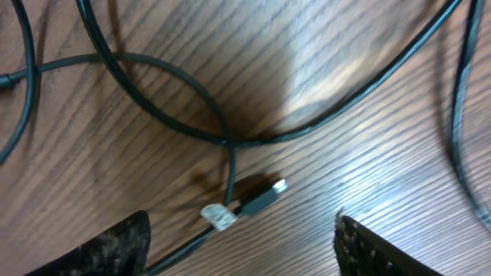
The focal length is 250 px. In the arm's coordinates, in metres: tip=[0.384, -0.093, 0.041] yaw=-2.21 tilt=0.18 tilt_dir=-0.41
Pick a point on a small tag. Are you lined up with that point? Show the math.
Small tag: at (217, 214)
Spot straight below the gripper: (248, 173)
Gap right in the picture ≈ -0.016 m
Gap up in the picture ≈ -0.021 m
Picture right, in the arm's axes = (cos(yaw), sin(yaw)) = (cos(-2.21), sin(-2.21)) = (-0.597, -0.803)
Picture up, in the arm's axes = (-sin(yaw), cos(yaw)) = (0.803, -0.597)
Move = gap right × picture right + gap up × picture up = -0.016 × (-0.597, -0.803) + (-0.021) × (0.803, -0.597) = (-0.007, 0.025) m
Goal = tip + move = (0.384, -0.093) + (-0.007, 0.025) = (0.377, -0.068) m
Length of the move = √((-0.007)² + 0.025²) = 0.026 m
Lined up (within 0.02 m)? 0.026 ≥ 0.02, so no
